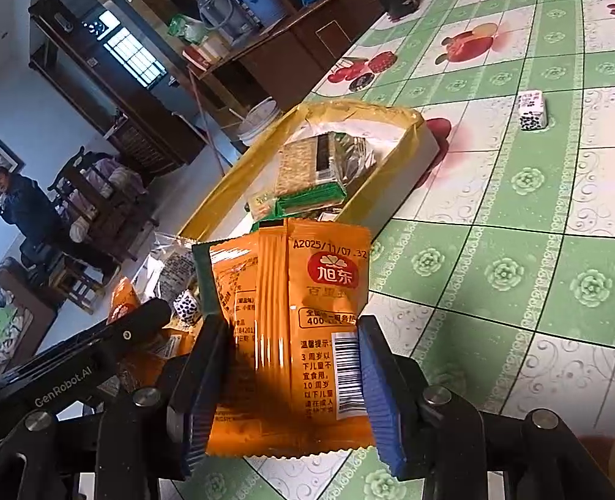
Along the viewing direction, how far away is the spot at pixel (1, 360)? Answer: 3.25 metres.
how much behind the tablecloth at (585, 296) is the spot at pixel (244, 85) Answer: 1.92 metres.
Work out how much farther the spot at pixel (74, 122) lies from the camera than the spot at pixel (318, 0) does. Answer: 2.79 metres.
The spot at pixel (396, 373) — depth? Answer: 0.08 metres.
